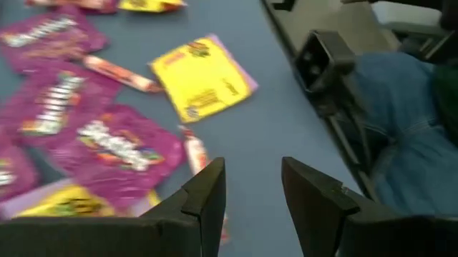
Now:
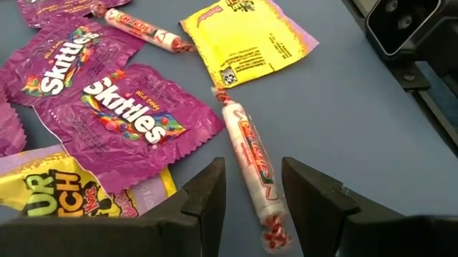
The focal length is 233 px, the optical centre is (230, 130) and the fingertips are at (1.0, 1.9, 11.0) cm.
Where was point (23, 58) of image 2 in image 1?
[17, 103]
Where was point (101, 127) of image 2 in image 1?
[99, 161]
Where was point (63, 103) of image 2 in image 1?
[64, 144]
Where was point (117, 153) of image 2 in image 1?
[114, 180]
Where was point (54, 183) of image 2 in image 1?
[71, 207]
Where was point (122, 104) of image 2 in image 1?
[112, 142]
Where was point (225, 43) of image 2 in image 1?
[188, 86]
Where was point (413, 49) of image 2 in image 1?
[324, 89]
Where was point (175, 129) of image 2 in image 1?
[155, 159]
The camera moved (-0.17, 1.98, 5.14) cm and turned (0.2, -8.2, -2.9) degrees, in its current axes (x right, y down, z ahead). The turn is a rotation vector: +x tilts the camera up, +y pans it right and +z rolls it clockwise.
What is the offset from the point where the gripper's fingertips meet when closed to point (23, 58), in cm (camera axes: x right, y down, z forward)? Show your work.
Match in image 1: (17, 103)
Lens distortion: small
Without the rotation = (17, 103) rotated by (-0.2, 8.2, 2.9) degrees = (73, 98)
Disparity in x = 73 − 23 = 50 px
Pixels from centre = 73 − 230 = -157 px
Depth = (focal length × move right − pixels from centre × move ahead) / disparity = (233 × (-0.17) − (-157) × 5.14) / 50 = (-39.61 − (-806.98)) / 50 = 767.37 / 50 = 15.3 cm
Right of the camera ≈ -13.8 cm
Down from the camera ≈ -4.9 cm
From the fingertips = (right, down, depth) − fingertips = (-13.8, -4.9, 15.3) − (1.0, 1.9, 11.0) = (-14.8, -6.8, 4.3) cm
Is that point where the fingertips would close? no
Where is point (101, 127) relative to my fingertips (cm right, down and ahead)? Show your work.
Match in image 1: (99, 161)
Lens distortion: small
Without the rotation = (99, 161) rotated by (-0.2, 8.2, 2.9) degrees = (139, 154)
Disparity in x = 139 − 101 = 38 px
Pixels from centre = 139 − 230 = -91 px
Depth = (focal length × move right − pixels from centre × move ahead) / disparity = (233 × (-0.17) − (-91) × 5.14) / 38 = (-39.61 − (-467.74)) / 38 = 428.13 / 38 = 11.3 cm
Right of the camera = (x − centre x) × depth / focal length = (101 − 230) × 11.3 / 233 = -6.3 cm
Down from the camera = (y − centre y) × depth / focal length = (127 − 130) × 11.3 / 233 = -0.1 cm
From the fingertips = (right, down, depth) − fingertips = (-6.3, -0.1, 11.3) − (1.0, 1.9, 11.0) = (-7.3, -2.0, 0.3) cm
Is that point where the fingertips would close? no
